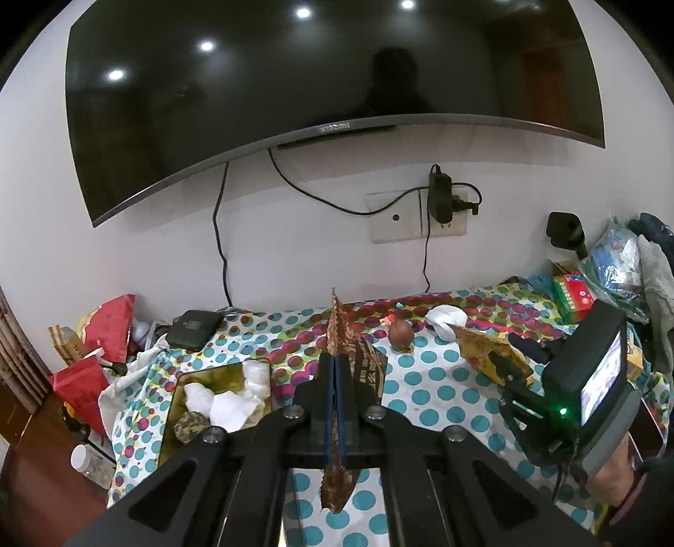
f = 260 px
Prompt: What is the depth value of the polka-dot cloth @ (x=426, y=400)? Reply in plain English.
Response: The distance between the lens and the polka-dot cloth @ (x=426, y=400) is 29.8 centimeters.

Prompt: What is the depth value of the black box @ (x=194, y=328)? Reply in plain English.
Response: The distance between the lens and the black box @ (x=194, y=328) is 48.0 centimeters.

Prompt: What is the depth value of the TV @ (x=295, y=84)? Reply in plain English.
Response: The distance between the lens and the TV @ (x=295, y=84) is 22.6 centimeters.

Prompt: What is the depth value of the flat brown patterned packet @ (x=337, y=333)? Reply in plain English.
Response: The distance between the lens and the flat brown patterned packet @ (x=337, y=333) is 13.0 centimeters.

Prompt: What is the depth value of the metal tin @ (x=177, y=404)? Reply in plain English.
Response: The distance between the lens and the metal tin @ (x=177, y=404) is 29.4 centimeters.

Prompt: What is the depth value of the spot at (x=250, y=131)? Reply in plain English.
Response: The distance between the lens and the spot at (x=250, y=131) is 26.0 centimeters.

